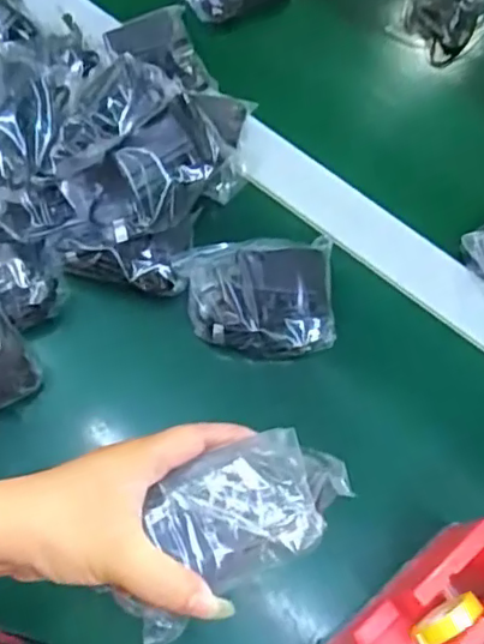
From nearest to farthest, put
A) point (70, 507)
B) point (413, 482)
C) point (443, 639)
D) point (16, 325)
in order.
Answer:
point (70, 507) → point (443, 639) → point (16, 325) → point (413, 482)

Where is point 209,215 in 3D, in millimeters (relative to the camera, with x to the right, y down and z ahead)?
(-28, -91, 608)

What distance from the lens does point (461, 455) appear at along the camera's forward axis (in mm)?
590

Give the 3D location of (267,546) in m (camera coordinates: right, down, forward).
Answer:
(0.011, 0.103, 0.327)

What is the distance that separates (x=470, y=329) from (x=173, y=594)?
1.170 feet

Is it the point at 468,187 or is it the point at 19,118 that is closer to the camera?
the point at 19,118

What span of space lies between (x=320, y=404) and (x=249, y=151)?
22.9 cm

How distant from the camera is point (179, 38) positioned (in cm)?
62.0

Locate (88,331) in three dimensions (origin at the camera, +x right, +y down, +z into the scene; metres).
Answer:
(-0.127, 0.008, 0.585)

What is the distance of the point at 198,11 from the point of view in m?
0.674

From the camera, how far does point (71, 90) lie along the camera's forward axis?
0.547 meters

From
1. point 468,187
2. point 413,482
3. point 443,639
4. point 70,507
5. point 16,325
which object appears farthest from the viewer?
point 468,187

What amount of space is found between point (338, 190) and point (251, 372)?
0.175m

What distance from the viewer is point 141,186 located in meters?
0.557

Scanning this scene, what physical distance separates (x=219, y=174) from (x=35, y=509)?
0.335 m

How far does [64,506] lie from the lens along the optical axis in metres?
0.321

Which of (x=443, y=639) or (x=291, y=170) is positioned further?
(x=291, y=170)

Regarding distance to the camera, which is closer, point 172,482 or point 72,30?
point 172,482

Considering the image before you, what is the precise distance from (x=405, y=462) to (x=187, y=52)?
399 mm

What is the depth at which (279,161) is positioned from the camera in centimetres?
62.6

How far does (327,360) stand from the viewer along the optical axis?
61.4cm

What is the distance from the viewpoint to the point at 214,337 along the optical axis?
0.539 metres

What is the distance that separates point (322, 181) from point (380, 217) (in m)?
0.059
